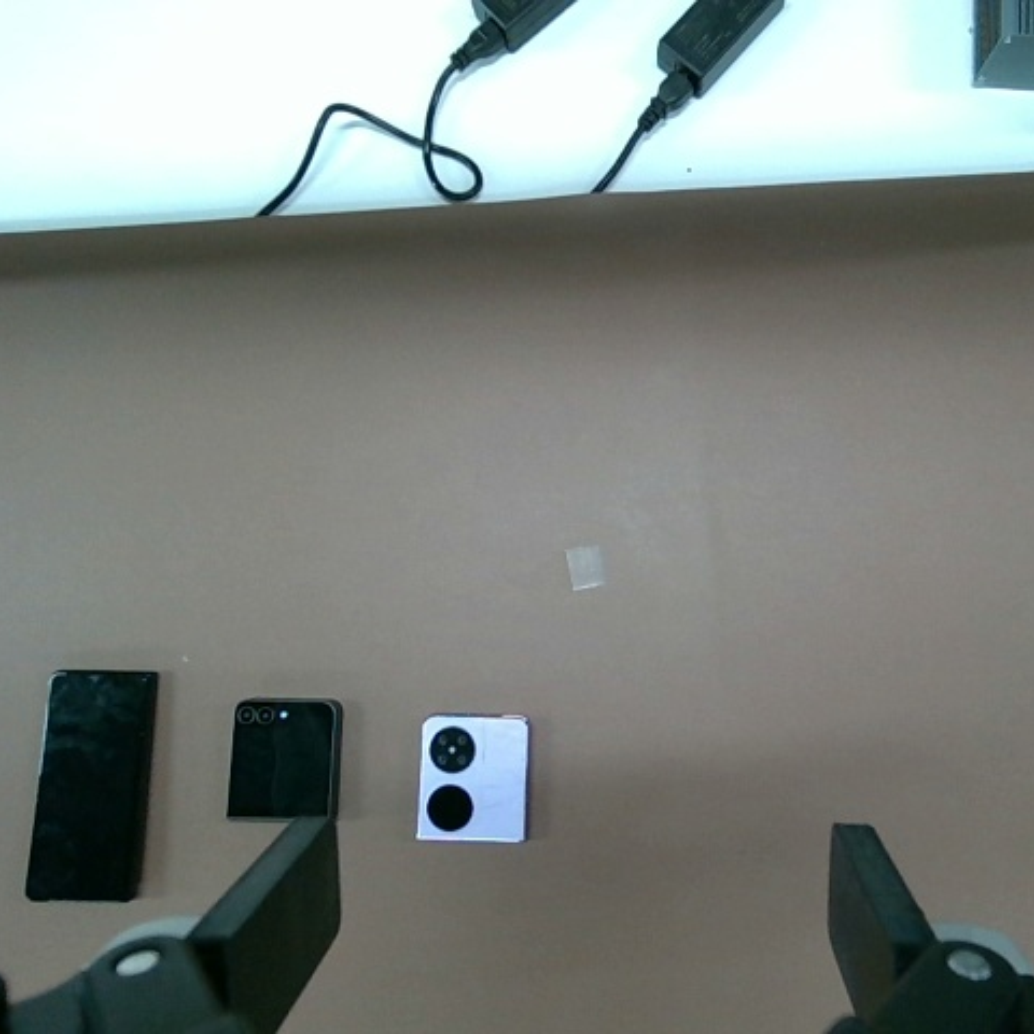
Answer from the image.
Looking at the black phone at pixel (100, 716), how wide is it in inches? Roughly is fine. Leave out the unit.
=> 3
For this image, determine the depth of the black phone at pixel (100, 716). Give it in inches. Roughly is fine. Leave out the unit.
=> 23
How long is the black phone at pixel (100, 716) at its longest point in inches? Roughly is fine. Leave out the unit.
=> 6
